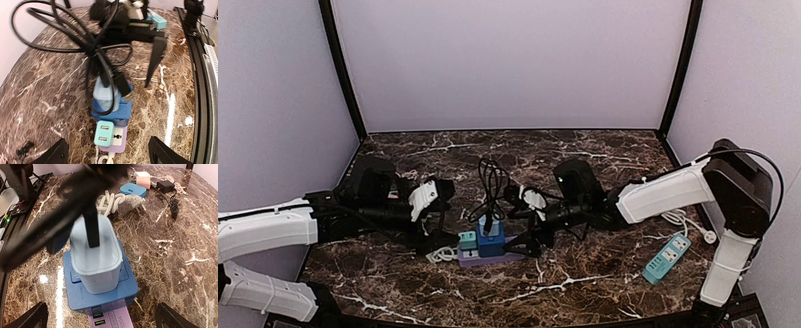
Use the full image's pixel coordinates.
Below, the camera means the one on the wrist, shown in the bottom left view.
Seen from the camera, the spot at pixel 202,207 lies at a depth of 30.5 cm.
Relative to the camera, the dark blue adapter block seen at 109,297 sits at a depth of 9.6 cm.
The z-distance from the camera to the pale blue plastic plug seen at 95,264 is 7.3 cm.
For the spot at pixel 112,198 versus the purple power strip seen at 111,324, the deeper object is the spot at pixel 112,198.
